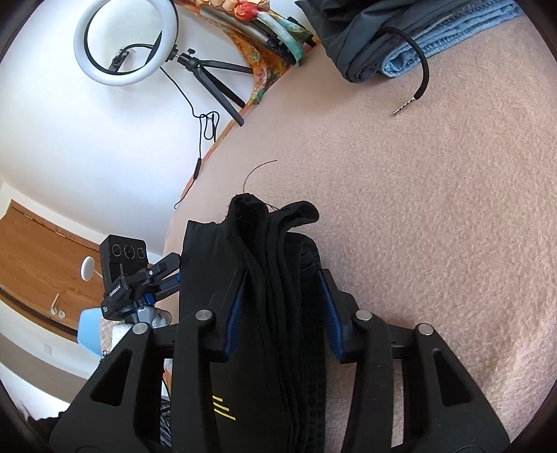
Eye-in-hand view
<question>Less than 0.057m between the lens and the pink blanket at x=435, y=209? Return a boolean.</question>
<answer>False</answer>
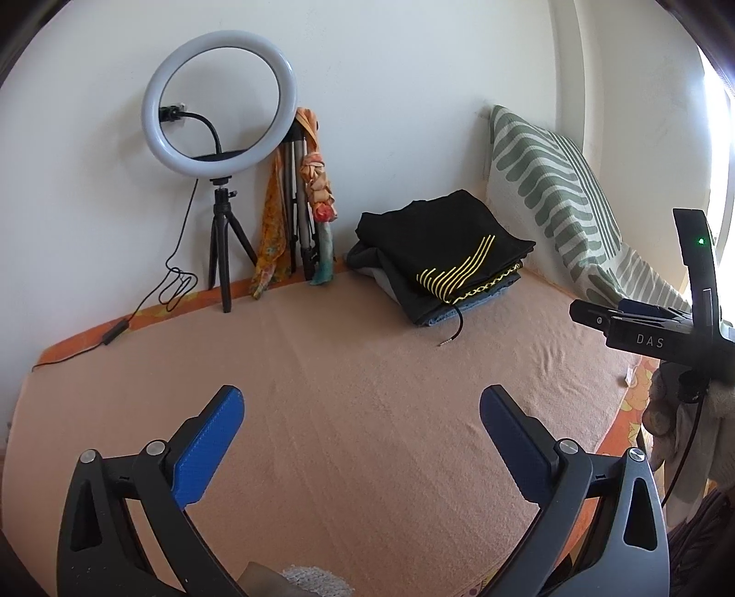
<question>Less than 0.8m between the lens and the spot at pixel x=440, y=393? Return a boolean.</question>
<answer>True</answer>
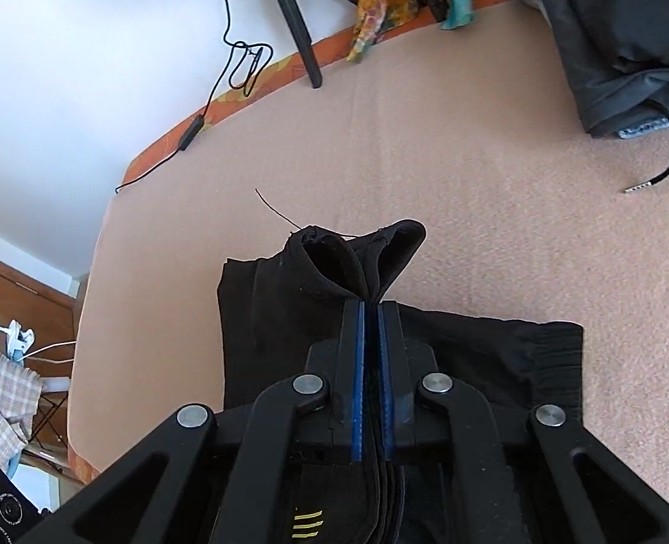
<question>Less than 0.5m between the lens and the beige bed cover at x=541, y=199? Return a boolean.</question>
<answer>True</answer>
